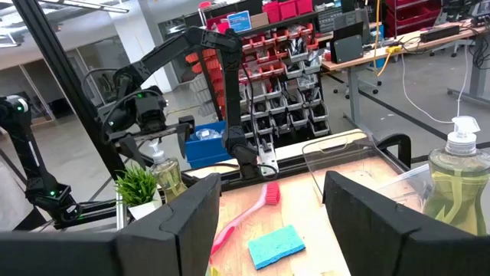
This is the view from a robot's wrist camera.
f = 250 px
Query: Tell me the along-axis distance from the gripper's tips to the blue sponge.
A. 11.5 in
B. 5.8 in
Result: A.
Query: What left-right shift would put the TCP in line with the blue sponge?
A. left: 2.3 in
B. right: 2.3 in
Result: B.
Query: wrist view, how much up or down to line the jaws with the blue sponge?
A. down: 12.2 in
B. up: 12.2 in
Result: A.
